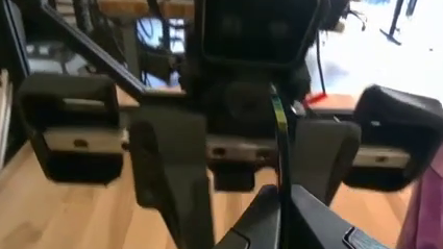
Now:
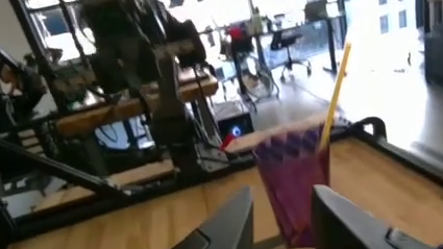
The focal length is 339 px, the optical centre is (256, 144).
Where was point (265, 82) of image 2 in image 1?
hidden
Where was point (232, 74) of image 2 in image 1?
hidden
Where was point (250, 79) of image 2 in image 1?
hidden
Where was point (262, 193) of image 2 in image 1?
hidden
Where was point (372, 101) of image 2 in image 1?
[423, 83]
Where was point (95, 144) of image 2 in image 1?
[133, 35]
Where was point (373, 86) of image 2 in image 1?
[426, 67]
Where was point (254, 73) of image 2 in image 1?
hidden
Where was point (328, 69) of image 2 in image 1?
[385, 32]
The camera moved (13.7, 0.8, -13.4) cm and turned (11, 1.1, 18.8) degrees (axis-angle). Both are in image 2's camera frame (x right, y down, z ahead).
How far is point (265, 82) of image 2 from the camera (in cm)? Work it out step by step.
In image 1: hidden, so can't triangulate
Estimated depth ≈ 404.1 cm
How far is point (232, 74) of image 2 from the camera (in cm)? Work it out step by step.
In image 1: hidden, so can't triangulate
Estimated depth ≈ 402.8 cm
